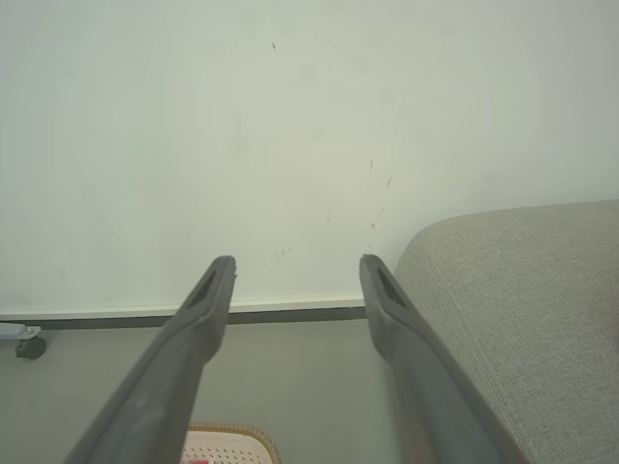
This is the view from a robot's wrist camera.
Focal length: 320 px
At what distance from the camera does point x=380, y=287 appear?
about 9.2 centimeters
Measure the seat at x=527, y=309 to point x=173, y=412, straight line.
about 32.2 centimeters
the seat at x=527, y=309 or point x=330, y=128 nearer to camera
the seat at x=527, y=309
